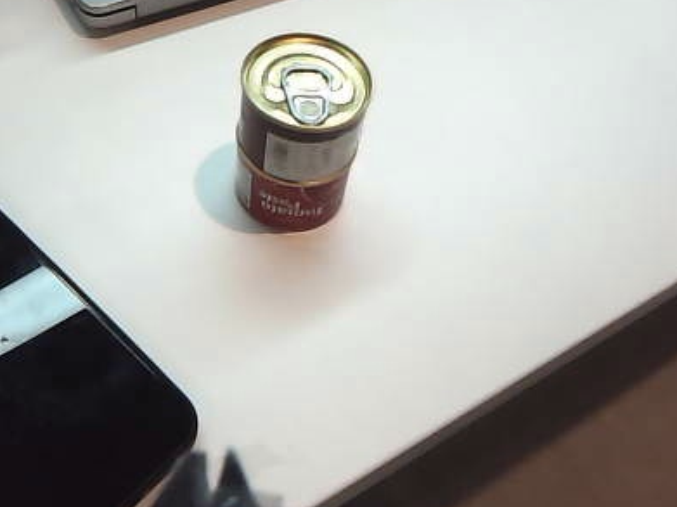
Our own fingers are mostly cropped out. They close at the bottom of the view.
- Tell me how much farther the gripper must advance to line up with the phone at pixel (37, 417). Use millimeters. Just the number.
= 141
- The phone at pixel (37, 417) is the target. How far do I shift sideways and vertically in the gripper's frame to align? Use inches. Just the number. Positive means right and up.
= [-3.3, -5.4]
